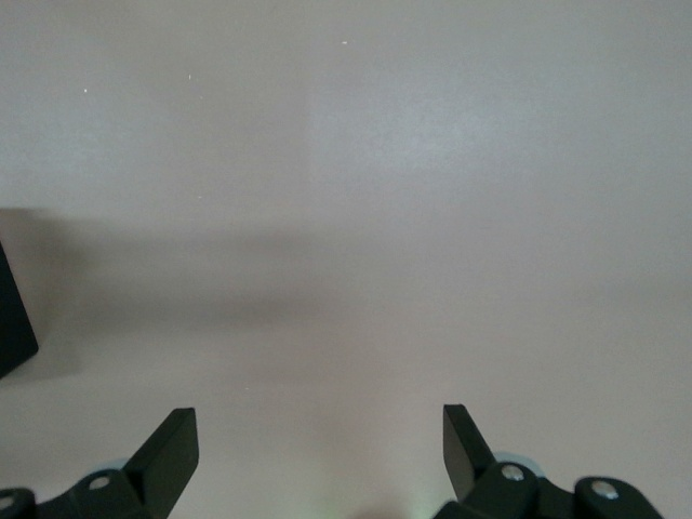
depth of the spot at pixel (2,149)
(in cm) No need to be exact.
56 cm
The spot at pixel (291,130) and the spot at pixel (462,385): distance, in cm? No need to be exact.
44 cm
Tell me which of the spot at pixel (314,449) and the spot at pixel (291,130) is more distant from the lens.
the spot at pixel (314,449)
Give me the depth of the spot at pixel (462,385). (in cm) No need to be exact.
63 cm
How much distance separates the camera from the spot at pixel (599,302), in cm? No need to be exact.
60 cm
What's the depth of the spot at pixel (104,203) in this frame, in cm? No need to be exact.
58 cm
